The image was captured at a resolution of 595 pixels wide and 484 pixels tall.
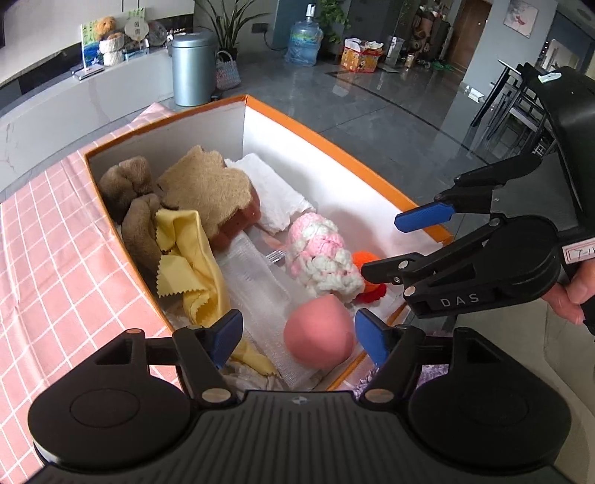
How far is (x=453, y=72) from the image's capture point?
3.75 meters

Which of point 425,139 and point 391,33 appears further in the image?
point 391,33

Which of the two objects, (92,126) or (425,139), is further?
(425,139)

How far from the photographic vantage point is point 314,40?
178.2 cm

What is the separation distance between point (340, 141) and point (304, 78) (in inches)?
35.72

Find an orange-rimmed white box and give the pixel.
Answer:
(333, 149)

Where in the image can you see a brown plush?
(129,197)

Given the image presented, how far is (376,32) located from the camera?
7.077 ft

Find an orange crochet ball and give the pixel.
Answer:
(366, 258)

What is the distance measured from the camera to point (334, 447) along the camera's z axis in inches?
1.87

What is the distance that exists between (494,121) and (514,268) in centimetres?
287.4

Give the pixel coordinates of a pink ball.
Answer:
(319, 335)

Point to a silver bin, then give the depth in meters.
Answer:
(193, 69), 1.115 meters

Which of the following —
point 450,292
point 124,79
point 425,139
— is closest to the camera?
point 450,292

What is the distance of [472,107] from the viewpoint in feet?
7.97

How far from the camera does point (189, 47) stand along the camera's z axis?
101.0 centimetres

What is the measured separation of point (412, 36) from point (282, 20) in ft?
9.50

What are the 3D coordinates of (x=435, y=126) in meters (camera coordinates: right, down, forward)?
(0.970, -0.873, 1.665)

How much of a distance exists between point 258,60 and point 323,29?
0.68 metres

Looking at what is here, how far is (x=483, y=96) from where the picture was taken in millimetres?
2814

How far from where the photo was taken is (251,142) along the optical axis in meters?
0.34

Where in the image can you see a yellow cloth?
[190,261]

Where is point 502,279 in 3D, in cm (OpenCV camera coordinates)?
(8.5, 1.2, 9.3)
